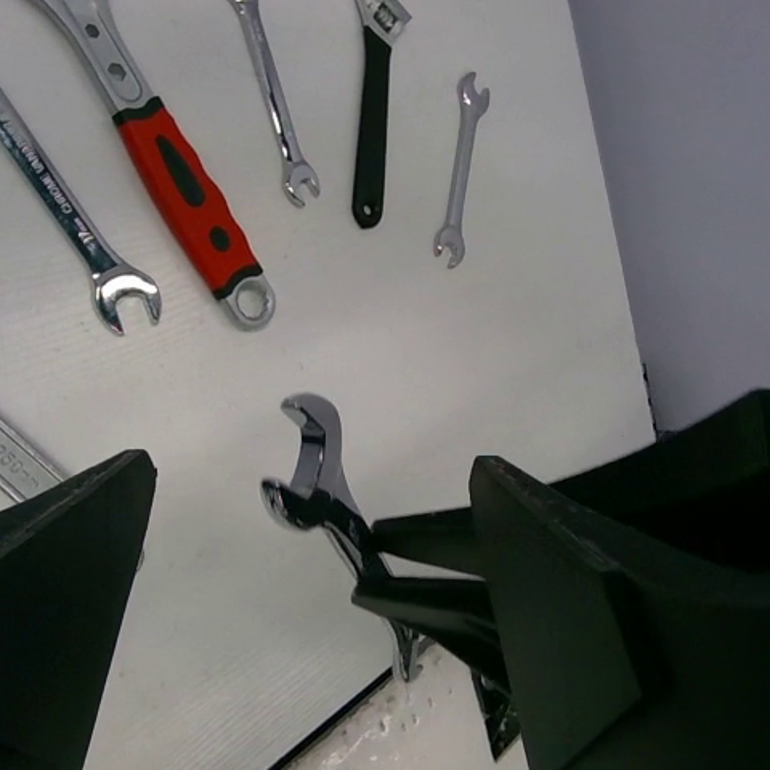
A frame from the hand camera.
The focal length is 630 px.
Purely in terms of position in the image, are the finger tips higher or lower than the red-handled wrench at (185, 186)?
lower

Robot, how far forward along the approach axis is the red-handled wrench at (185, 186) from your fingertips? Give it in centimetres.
21

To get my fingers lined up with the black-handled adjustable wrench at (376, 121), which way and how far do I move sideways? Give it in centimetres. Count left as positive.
-3

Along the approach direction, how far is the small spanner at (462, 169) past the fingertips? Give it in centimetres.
35

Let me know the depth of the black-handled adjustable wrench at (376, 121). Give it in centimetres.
42

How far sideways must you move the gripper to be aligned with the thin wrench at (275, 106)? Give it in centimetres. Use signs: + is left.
3

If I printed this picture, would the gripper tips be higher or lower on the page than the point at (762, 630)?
higher

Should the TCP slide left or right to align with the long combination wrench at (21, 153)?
left

